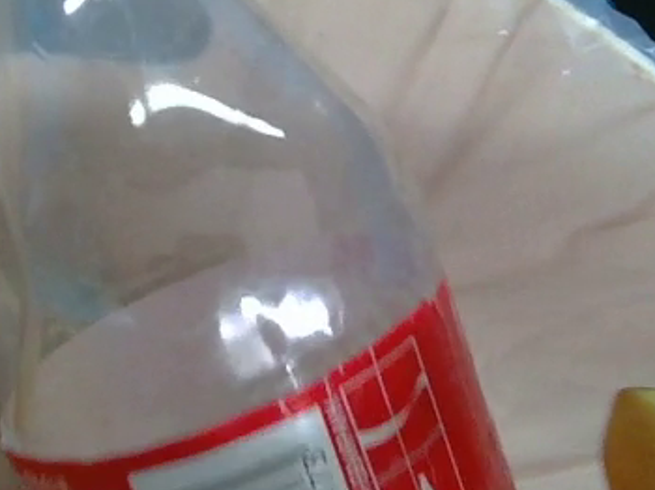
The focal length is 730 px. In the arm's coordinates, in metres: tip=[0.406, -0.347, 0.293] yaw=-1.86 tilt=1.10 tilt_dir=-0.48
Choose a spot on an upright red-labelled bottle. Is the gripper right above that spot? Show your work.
Upright red-labelled bottle: pixel (236, 330)
Where the gripper would land: (281, 425)
Offset right in the picture ≈ -0.011 m
Offset up in the picture ≈ 0.006 m
Picture right, in the arm's axes = (cos(yaw), sin(yaw)) = (cos(-1.86), sin(-1.86)) = (-0.285, -0.958)
Picture up, in the arm's axes = (-sin(yaw), cos(yaw)) = (0.958, -0.285)
Move = offset right × picture right + offset up × picture up = -0.011 × (-0.285, -0.958) + 0.006 × (0.958, -0.285) = (0.009, 0.009) m
Target = tip + move = (0.406, -0.347) + (0.009, 0.009) = (0.415, -0.338) m
Length of the move = √(0.009² + 0.009²) = 0.013 m
Lined up (within 0.02 m)? 0.013 < 0.02, so yes
